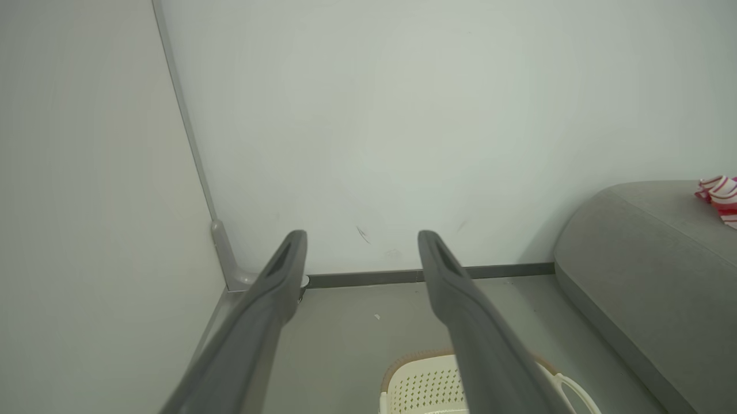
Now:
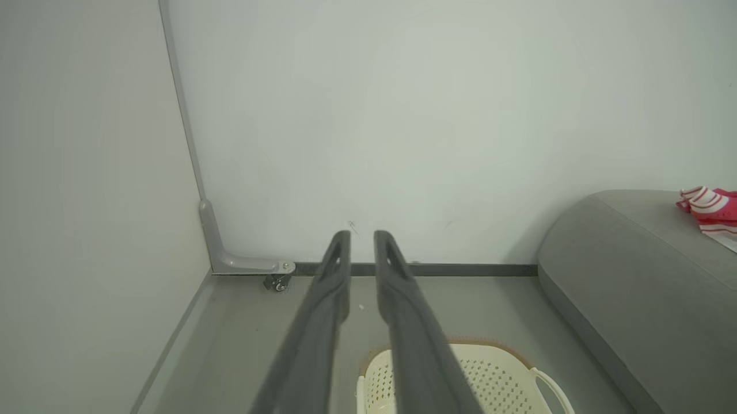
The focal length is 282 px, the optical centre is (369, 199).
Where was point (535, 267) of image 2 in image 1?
[552, 265]
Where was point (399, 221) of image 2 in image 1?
[411, 225]
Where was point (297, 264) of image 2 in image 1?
[310, 277]
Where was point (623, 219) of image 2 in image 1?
[641, 213]
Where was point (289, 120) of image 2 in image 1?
[294, 135]
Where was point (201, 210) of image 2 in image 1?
[213, 231]
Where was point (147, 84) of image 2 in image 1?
[151, 111]
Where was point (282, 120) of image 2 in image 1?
[287, 136]
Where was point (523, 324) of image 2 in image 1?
[543, 325]
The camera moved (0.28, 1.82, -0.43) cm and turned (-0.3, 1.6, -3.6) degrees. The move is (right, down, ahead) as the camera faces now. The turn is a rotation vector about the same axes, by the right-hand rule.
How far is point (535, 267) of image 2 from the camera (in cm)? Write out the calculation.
Match in image 1: (552, 265)
Lens distortion: small
With the camera's turn undone = (552, 265) rotated by (0.3, -1.6, 3.6) degrees = (536, 273)
Parallax in y = 273 - 267 = 6 px, too small to triangulate
Depth by eye: about 81.1 cm
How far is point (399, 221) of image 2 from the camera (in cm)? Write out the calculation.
Match in image 1: (411, 225)
Lens distortion: small
With the camera's turn undone = (411, 225) rotated by (0.3, -1.6, 3.6) degrees = (401, 226)
Parallax in y = 226 - 221 = 5 px, too small to triangulate
Depth by eye: about 69.9 cm
